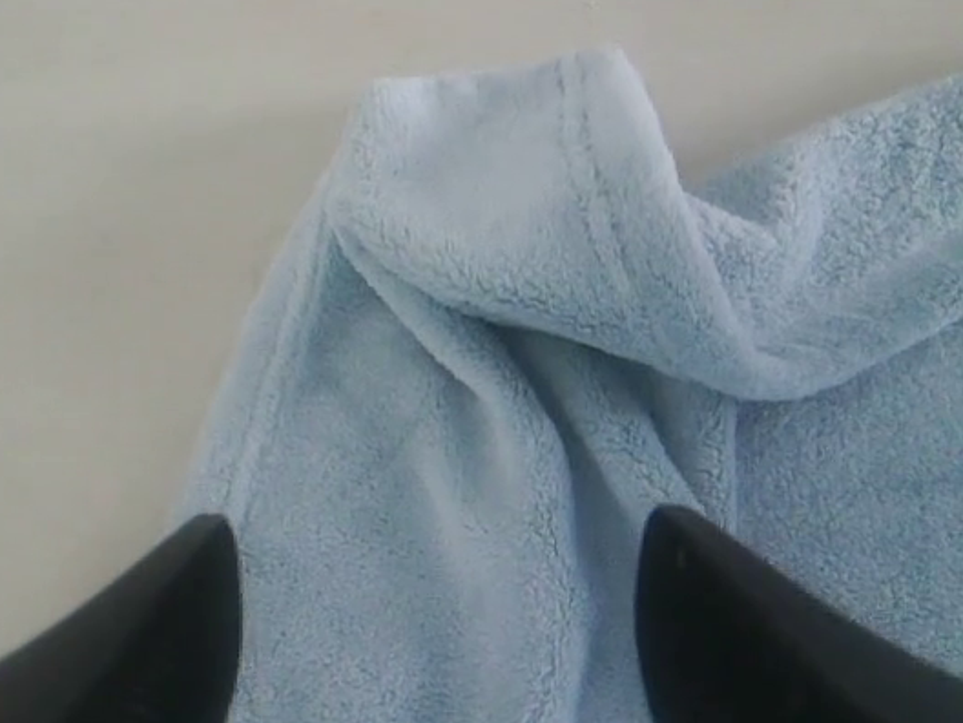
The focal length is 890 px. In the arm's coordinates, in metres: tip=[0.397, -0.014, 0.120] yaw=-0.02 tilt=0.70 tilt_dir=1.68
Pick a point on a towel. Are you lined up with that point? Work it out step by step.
Towel: at (520, 340)
Where the gripper would land, going straight down: (495, 656)
Offset right in the image ~ 0.009 m
Offset up in the image ~ 0.092 m
Image right, in the arm's axes = (cos(yaw), sin(yaw)) = (cos(-0.02), sin(-0.02)) = (1.000, -0.020)
Image up, in the arm's axes = (-sin(yaw), cos(yaw)) = (0.020, 1.000)
Move = offset right * image right + offset up * image up = 0.009 * (1.000, -0.020) + 0.092 * (0.020, 1.000) = (0.011, 0.092) m
Goal = tip + move = (0.397, -0.014) + (0.011, 0.092) = (0.408, 0.078) m
Length of the move = sqrt(0.011**2 + 0.092**2) = 0.093 m
Lined up (within 0.02 m)? 0.093 >= 0.02, so no
